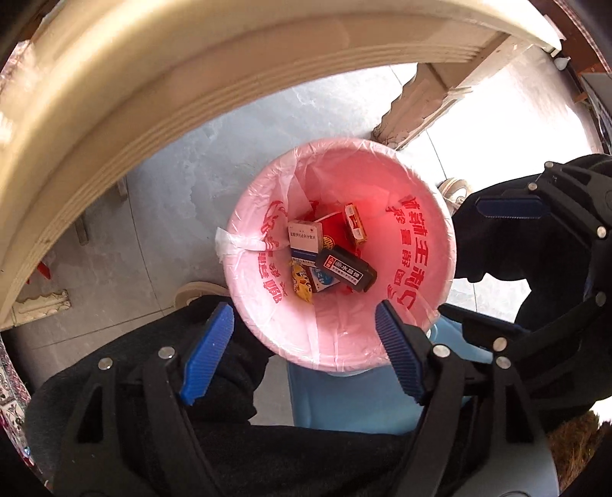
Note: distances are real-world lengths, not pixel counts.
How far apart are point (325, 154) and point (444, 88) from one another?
199 mm

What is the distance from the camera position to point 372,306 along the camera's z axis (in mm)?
357

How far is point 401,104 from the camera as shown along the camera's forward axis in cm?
33.3

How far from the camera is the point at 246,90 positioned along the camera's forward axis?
122 mm

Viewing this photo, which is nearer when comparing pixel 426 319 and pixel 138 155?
pixel 138 155

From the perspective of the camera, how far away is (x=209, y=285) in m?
0.482

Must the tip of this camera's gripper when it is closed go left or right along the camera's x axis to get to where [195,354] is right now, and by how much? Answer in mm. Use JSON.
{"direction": "left", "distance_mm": 41}

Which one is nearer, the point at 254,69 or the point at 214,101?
the point at 254,69

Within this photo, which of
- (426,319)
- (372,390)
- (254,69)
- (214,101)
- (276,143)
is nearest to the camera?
(254,69)

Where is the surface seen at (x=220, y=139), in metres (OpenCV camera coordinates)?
(-0.203, -0.252, 0.493)

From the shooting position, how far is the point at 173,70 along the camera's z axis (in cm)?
6.8

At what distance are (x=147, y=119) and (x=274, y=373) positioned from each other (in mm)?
599

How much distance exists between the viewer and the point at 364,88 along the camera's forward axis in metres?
0.493

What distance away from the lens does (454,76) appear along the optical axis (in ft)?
0.622

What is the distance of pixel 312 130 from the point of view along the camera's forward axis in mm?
496

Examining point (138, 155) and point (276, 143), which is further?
point (276, 143)

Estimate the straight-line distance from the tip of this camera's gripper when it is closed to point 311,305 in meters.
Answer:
0.259

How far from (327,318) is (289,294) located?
7.1 cm

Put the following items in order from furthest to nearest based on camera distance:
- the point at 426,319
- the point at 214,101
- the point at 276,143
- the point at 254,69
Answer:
the point at 276,143 > the point at 426,319 > the point at 214,101 > the point at 254,69

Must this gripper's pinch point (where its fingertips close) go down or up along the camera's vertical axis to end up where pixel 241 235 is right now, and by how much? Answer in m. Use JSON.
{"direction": "up", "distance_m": 0.045}

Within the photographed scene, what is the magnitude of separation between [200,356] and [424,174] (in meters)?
0.262

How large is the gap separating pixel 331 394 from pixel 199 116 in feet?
1.200

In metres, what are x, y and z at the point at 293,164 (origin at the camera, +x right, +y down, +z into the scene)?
(-0.014, -0.083, 0.232)

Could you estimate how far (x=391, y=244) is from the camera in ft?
1.205

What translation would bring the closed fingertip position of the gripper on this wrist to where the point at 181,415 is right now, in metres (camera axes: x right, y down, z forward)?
(-0.034, 0.012, -0.085)

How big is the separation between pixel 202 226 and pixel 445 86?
53.5cm

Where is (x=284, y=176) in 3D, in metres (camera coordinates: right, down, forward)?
(-0.023, -0.073, 0.241)
